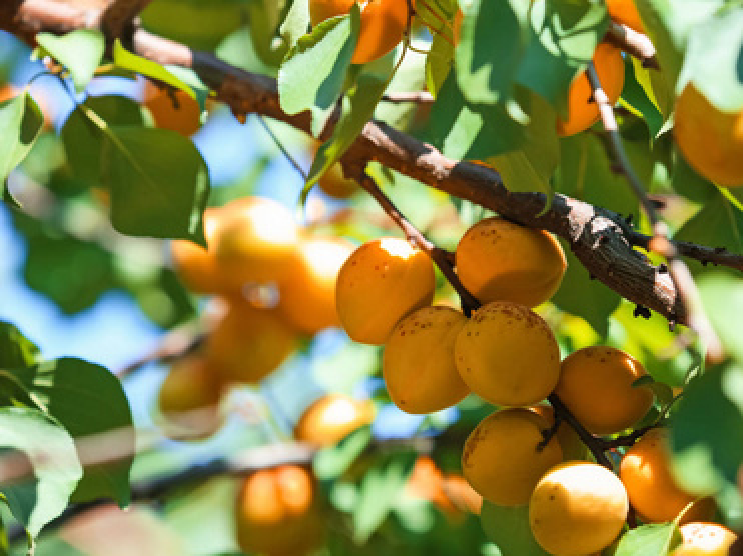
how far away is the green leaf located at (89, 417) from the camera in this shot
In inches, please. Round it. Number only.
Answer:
26
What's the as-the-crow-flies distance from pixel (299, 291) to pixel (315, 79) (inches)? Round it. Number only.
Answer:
15
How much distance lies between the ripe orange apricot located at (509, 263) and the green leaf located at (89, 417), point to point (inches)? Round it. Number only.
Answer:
7
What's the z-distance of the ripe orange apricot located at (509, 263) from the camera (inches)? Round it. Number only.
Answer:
24
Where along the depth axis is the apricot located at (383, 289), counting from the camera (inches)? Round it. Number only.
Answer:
24
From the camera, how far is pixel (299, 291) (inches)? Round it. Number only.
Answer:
36
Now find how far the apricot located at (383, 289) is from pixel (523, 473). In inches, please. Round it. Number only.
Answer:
4
